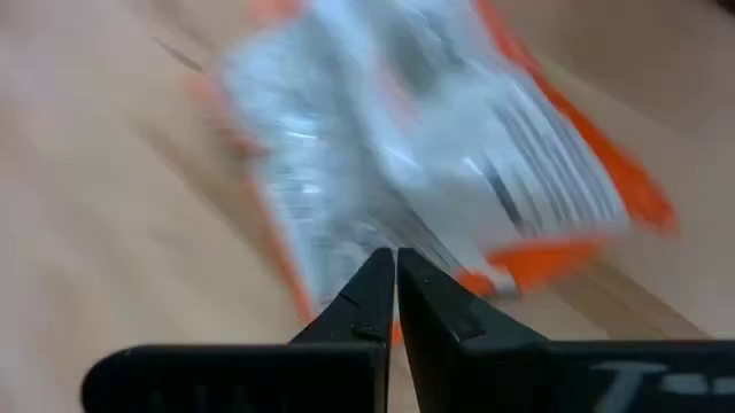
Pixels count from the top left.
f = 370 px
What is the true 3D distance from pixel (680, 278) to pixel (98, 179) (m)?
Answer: It comes to 0.260 meters.
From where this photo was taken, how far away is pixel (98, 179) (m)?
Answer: That's 0.201 meters.
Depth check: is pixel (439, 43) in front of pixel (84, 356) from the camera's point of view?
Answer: Yes.
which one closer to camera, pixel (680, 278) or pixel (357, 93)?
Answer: Pixel (680, 278), it seems.
